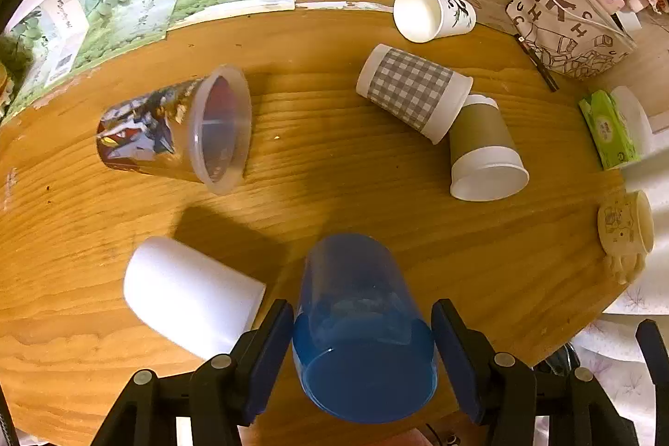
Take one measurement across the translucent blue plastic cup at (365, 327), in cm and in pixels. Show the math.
Actual size ~ 5.3 cm
Endpoints: (292, 336), (424, 321)
Apparent size = sqrt((424 - 292)**2 + (336 - 321)**2) = 133 px
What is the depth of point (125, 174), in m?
0.182
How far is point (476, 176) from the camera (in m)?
0.210
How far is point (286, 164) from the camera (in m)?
0.219
